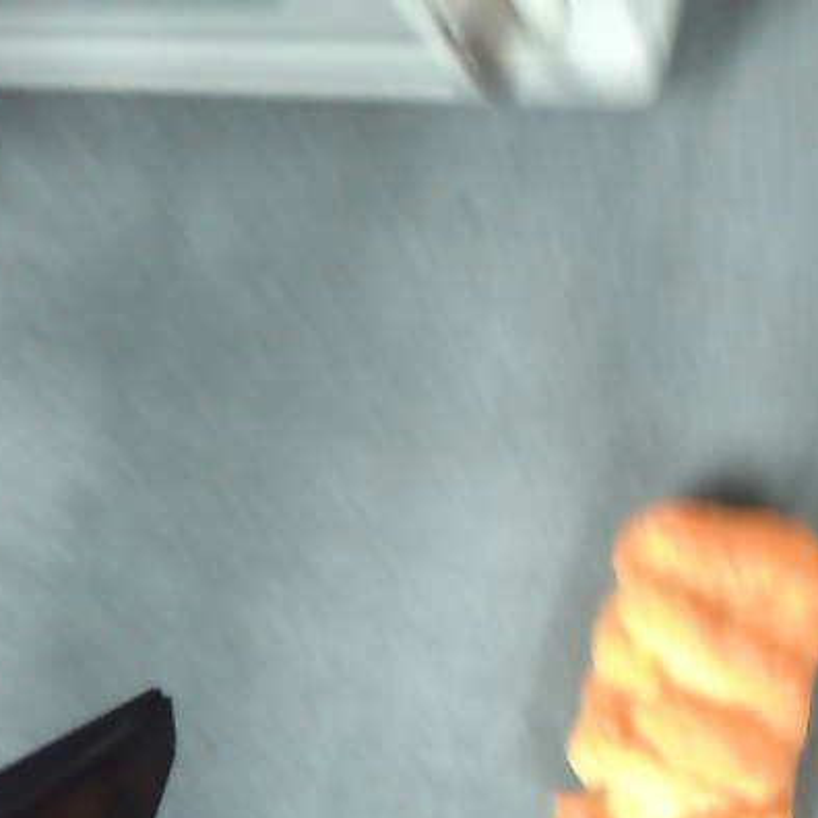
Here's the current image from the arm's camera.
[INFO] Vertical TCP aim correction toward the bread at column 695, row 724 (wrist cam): Down
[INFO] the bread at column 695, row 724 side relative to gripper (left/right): Right
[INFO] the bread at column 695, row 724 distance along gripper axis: 8.7 cm
